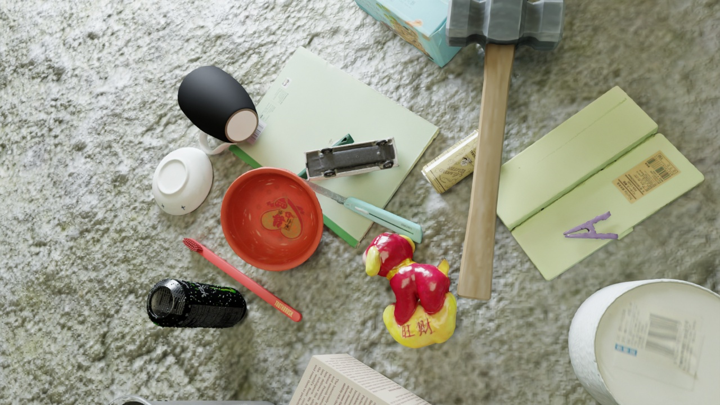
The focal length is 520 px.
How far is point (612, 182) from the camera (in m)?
0.539
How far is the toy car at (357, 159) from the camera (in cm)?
63.5
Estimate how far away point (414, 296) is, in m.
0.536
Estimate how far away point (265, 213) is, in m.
0.624
